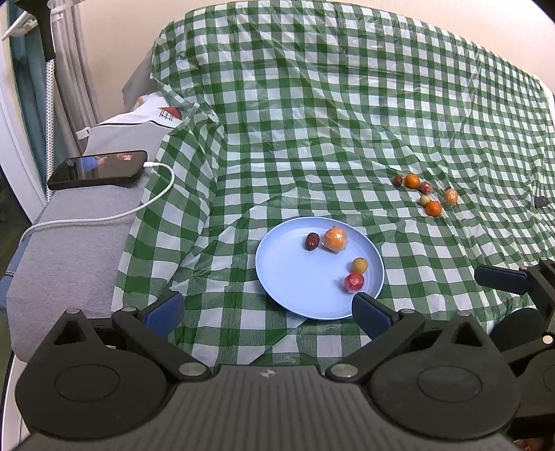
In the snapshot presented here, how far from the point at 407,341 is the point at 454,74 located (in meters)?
0.929

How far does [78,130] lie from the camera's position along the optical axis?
662 millimetres

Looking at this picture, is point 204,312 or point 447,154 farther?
point 447,154

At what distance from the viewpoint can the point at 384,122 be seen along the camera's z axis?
2.133 ft

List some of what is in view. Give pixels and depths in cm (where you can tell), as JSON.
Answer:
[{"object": "plastic-wrapped orange", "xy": [335, 238], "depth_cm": 40.6}, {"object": "light blue plate", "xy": [295, 277], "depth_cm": 38.5}, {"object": "phone", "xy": [99, 169], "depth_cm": 30.6}, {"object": "green-checked tablecloth", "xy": [312, 121], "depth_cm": 63.7}, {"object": "white charging cable", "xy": [115, 217]}, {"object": "dark reddish-brown date", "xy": [312, 240], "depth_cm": 42.1}]

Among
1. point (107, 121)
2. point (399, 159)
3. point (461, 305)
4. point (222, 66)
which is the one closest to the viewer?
point (461, 305)

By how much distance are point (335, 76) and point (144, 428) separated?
0.760 metres

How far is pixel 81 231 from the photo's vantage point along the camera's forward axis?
240 millimetres

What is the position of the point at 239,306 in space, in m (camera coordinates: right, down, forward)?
(-0.042, 0.104, 0.347)

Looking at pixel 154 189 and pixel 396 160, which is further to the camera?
pixel 396 160

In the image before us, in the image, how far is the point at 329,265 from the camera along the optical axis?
403mm

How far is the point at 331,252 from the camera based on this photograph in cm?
42.1

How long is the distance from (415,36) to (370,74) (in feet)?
0.745

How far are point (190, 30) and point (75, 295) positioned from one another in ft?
2.219

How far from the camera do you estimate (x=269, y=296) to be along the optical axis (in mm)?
360

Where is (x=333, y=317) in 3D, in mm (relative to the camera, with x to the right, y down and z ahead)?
(86, 116, 327)

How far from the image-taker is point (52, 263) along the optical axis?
20.1cm

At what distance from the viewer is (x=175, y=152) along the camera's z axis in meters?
0.439
